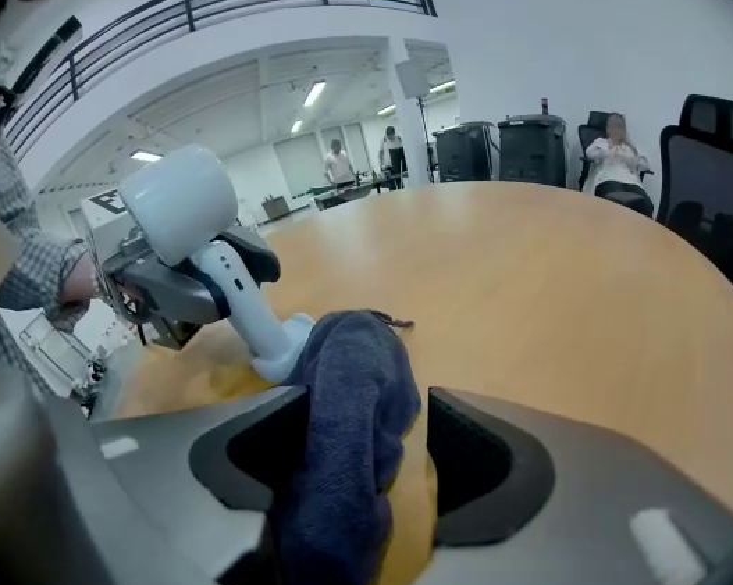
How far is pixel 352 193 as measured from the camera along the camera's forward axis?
177.7cm

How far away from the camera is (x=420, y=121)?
5.216ft

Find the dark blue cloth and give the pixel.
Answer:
[352, 368]

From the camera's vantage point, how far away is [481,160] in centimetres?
145.6

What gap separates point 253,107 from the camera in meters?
2.05

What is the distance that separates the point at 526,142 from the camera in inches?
41.16

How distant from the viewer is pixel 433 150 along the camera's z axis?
174.9cm

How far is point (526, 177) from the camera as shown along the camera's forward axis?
3.852 ft

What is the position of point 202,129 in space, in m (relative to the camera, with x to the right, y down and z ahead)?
(-2.242, -2.196, 1.991)

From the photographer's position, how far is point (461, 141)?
4.690 ft

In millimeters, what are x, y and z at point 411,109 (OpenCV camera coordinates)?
(396, -1669, 1520)
